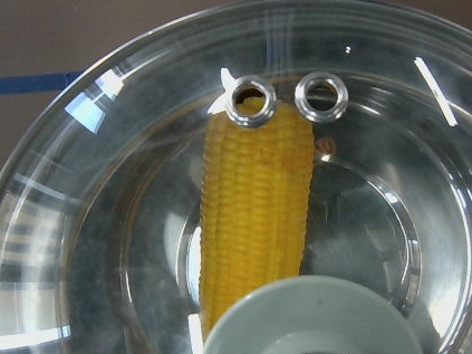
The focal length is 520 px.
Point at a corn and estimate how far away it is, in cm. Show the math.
Pixel: (253, 211)
Endpoints: (200, 218), (307, 224)
Size in pixels = sqrt((307 - 200)^2 + (224 - 218)^2) = 107 px
Real size ≈ 5.0 cm
Depth = focal length * real size / size in pixels = 520 * 5.0 / 107 = 24.3 cm
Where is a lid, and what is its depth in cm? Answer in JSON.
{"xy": [471, 222], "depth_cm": 26.3}
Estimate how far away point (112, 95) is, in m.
0.17
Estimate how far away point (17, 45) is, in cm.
30.1
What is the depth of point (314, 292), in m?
0.15
